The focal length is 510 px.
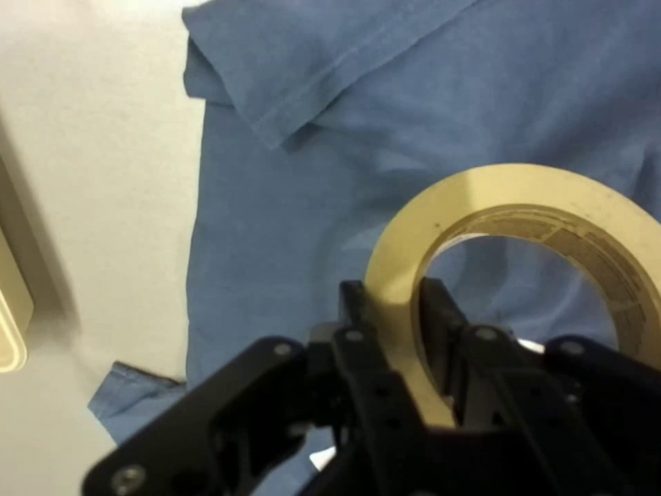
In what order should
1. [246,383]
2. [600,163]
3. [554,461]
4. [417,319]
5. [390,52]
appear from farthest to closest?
[600,163] → [390,52] → [417,319] → [246,383] → [554,461]

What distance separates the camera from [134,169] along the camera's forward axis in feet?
1.06

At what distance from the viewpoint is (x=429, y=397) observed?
150 millimetres

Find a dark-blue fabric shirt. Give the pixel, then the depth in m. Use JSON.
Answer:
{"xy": [279, 241], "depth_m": 0.331}

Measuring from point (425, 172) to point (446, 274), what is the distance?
0.07m

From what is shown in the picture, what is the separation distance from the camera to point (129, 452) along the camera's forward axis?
3.40 inches

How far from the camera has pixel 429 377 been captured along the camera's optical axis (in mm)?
152

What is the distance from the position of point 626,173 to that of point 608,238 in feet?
0.44

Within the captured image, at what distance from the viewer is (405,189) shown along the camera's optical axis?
0.30 meters

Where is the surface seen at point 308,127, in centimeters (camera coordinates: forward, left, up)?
(29.1, 1.3, 7.0)

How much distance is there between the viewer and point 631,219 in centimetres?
17.1

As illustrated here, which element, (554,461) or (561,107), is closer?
(554,461)

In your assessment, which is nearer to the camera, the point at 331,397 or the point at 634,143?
the point at 331,397

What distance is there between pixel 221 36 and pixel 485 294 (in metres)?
0.22

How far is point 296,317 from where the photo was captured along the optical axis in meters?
0.36

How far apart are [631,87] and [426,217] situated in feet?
0.54

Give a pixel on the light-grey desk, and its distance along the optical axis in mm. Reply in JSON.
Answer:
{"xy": [128, 206], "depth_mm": 336}

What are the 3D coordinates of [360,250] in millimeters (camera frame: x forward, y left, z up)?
(327, -19, -2)

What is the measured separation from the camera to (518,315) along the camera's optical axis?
0.33 metres
